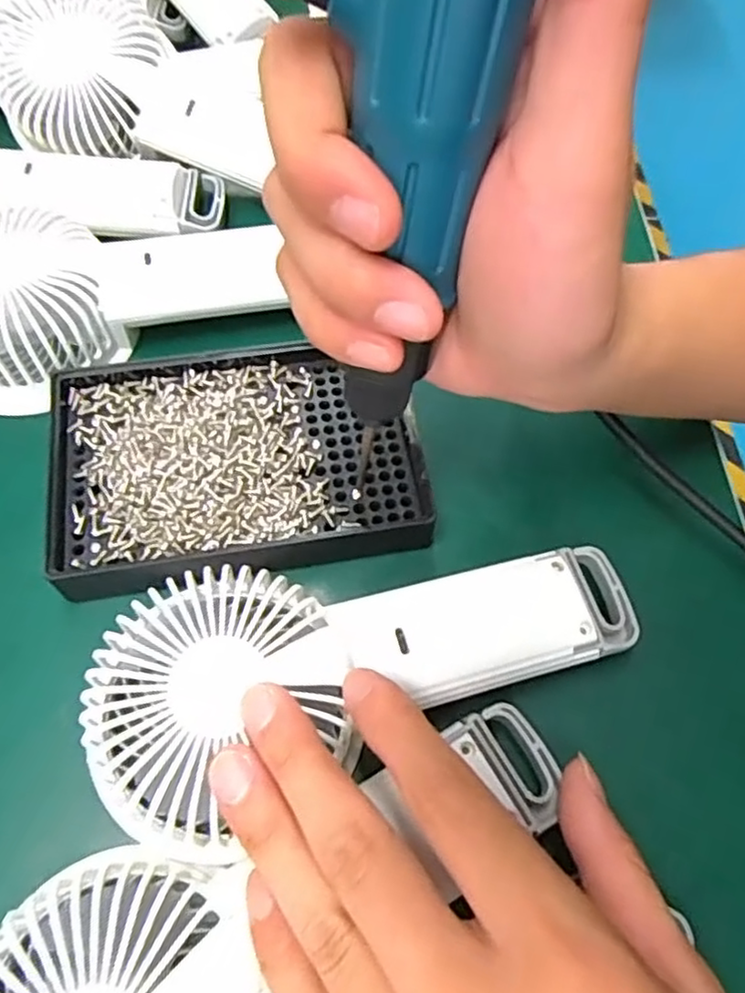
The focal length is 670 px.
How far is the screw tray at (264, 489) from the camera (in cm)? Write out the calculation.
Edges: (46, 509), (422, 450)
Real size ≈ 14.8 cm
Size in the image = √((422 − 46)² + (509 − 450)²) = 381 px
Distance from the camera = focal length × real size ÷ size in the image = 670 × 14.8 ÷ 381 = 26.0 cm
